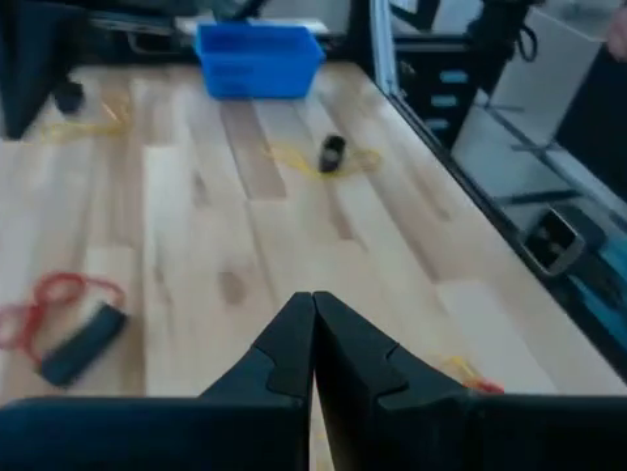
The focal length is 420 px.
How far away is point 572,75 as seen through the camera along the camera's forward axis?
7.509 ft

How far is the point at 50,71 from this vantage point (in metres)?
0.246

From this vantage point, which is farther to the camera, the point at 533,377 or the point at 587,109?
the point at 587,109

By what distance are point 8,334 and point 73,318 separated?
0.040m

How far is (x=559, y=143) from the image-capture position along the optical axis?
7.018 feet

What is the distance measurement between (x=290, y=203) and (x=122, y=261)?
157mm

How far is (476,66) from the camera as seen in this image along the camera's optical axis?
70.5 cm

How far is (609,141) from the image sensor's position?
1.891m

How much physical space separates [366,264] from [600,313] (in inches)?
6.97

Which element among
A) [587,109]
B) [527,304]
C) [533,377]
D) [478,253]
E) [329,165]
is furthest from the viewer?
[587,109]

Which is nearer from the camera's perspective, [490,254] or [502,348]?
[502,348]

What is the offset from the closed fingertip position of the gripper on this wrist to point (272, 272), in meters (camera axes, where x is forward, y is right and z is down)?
(0.222, -0.033, 0.009)

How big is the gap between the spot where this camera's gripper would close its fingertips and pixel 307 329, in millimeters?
28

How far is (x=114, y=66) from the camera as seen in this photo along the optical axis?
0.551 m

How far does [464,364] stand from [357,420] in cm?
25.6

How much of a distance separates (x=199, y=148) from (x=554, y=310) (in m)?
0.356

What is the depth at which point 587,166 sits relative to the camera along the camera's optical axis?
2007mm

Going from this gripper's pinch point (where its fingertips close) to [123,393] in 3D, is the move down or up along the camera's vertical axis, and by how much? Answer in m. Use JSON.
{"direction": "down", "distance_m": 0.076}

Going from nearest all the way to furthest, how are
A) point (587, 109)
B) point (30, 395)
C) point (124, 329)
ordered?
point (30, 395)
point (124, 329)
point (587, 109)

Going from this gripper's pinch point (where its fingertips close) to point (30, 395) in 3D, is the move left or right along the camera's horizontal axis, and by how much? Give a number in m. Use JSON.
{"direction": "left", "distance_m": 0.169}

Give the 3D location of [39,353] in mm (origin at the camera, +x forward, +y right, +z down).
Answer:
(254, -175, 76)

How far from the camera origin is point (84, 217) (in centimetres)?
34.6

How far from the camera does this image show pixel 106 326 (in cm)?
26.3

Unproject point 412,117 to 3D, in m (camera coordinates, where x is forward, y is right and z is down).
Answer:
(0.547, 0.123, -0.149)

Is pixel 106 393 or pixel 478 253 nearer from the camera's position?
pixel 106 393

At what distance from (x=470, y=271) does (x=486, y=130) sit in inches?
84.57

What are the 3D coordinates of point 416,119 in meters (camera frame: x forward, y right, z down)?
(0.542, 0.126, -0.144)
